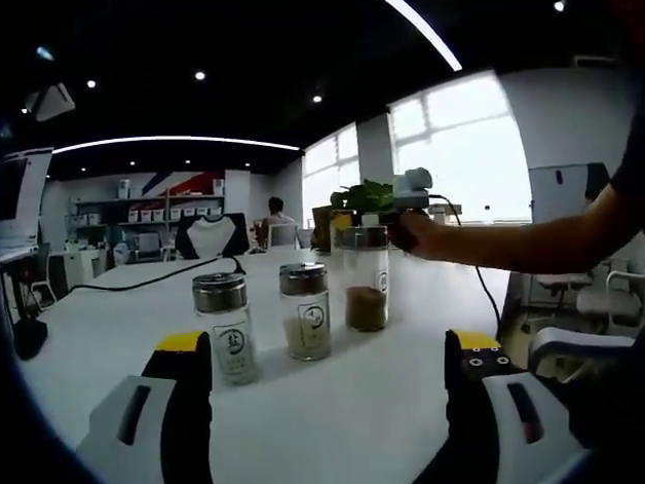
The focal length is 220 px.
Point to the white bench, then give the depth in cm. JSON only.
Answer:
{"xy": [406, 405], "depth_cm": 10.9}

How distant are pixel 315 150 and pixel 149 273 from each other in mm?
4135

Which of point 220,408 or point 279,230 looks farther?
point 279,230

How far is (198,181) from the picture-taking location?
449.1 cm

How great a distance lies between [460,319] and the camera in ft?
0.748

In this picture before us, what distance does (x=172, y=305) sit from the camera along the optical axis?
310 millimetres

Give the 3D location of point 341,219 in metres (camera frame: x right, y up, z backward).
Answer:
(0.034, 0.041, -0.389)

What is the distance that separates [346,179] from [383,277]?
11.364 ft

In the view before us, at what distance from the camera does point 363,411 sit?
11.0 cm

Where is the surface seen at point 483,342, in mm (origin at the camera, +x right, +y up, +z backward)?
(78, -50, -76)

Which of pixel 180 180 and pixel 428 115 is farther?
pixel 180 180

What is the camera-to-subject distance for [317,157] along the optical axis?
4.116m

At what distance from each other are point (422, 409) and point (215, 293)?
0.165m

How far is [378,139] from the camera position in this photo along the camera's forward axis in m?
2.807

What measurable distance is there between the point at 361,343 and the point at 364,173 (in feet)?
10.361

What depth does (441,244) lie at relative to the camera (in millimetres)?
278

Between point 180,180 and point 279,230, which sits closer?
point 279,230

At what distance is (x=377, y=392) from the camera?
0.426ft
